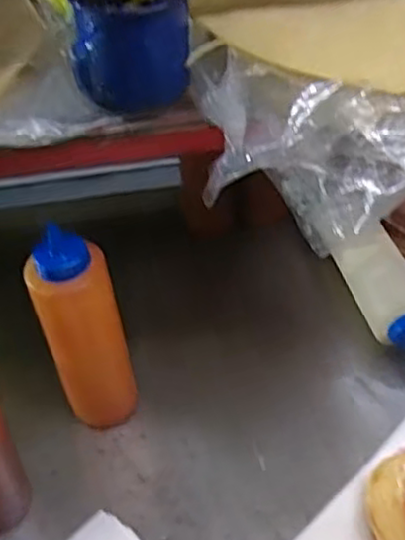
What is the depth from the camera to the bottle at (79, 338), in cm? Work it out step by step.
Opposite edges: (48, 223), (120, 423)
Actual size across the view ≈ 17.1 cm
Apparent size = √((120 - 48)² + (423 - 223)²) = 213 px
Focal length ≈ 700 px
Distance = focal length · actual size / apparent size = 700 · 17.1 / 213 = 56.2 cm
